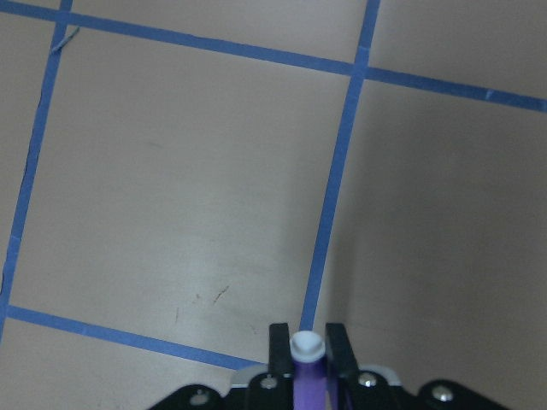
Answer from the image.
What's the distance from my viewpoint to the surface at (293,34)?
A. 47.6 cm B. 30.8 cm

B. 30.8 cm

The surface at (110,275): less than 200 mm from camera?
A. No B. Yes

A. No

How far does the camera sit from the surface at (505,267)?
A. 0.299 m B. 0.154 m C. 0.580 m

A. 0.299 m

